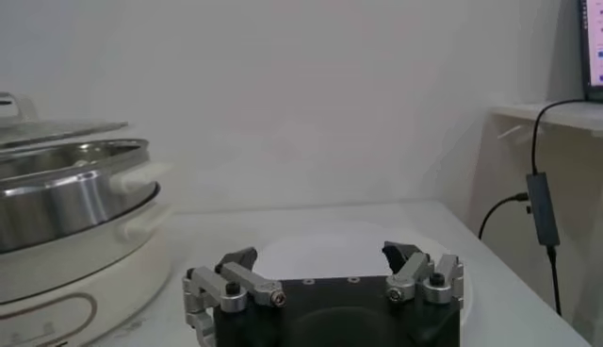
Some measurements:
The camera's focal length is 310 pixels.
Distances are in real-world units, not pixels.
Let me check the distance from the point at (x=496, y=228) to the point at (x=244, y=107). A rough figure will do. Answer: 70 centimeters
Camera-to-point at (x=134, y=317) range? A rough figure will do. Answer: 42 centimeters
Could you work out the distance between the point at (x=366, y=239) and the point at (x=189, y=228)? A rough figure will do. Answer: 39 centimeters
Need the farther of the point at (x=189, y=228) and the point at (x=366, y=239) from the camera. Answer: the point at (x=189, y=228)
How far from the point at (x=62, y=103) is the point at (x=526, y=165)? A rough figure will do. Answer: 111 centimeters
How far into the scene is the point at (x=526, y=165), counting from the camera? A rough figure will do. Answer: 76 centimeters
So how far away from us is the point at (x=496, y=228) in this picture? A rough figure will do. Answer: 80 centimeters
